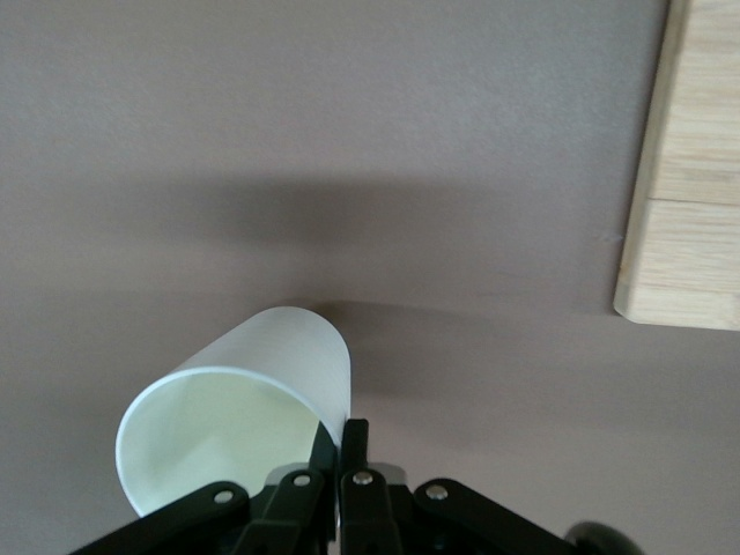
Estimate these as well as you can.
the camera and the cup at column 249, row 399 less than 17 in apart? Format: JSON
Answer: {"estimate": true}
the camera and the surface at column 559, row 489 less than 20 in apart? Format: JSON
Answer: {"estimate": true}
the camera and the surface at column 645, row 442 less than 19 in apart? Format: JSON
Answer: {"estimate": true}
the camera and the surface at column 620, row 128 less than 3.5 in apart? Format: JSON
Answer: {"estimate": false}
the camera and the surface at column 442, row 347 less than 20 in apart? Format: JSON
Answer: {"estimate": true}
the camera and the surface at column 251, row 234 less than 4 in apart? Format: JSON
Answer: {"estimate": false}
